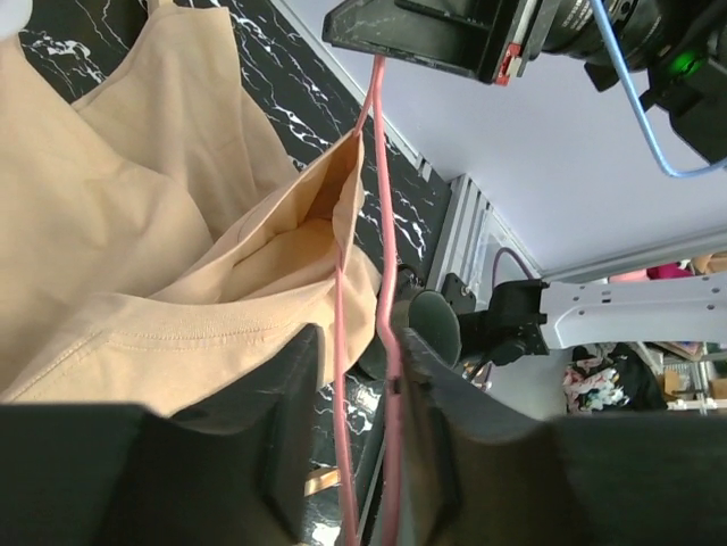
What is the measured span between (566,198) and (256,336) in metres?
0.641

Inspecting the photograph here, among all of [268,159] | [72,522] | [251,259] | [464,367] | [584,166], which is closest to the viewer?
[72,522]

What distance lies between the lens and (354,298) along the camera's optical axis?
1.354 feet

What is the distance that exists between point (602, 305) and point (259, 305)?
35.8cm

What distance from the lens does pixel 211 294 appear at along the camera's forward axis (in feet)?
0.981

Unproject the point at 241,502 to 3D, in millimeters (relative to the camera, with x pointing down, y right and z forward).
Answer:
(21, -12, 41)

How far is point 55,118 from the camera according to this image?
0.287 m

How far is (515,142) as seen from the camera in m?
0.699

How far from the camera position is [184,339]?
278 millimetres

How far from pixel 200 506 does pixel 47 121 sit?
0.338 metres

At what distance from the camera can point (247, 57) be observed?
48.4 cm

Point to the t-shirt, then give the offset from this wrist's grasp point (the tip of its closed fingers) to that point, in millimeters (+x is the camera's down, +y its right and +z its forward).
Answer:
(136, 228), offset (-54, -161, 165)

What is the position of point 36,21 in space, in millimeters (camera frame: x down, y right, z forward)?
(-200, -256, 343)

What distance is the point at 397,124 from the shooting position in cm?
71.8

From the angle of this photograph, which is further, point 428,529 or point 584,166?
point 584,166

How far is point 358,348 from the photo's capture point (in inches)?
16.04

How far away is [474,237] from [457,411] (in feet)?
2.241

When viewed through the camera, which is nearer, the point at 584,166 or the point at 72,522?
the point at 72,522
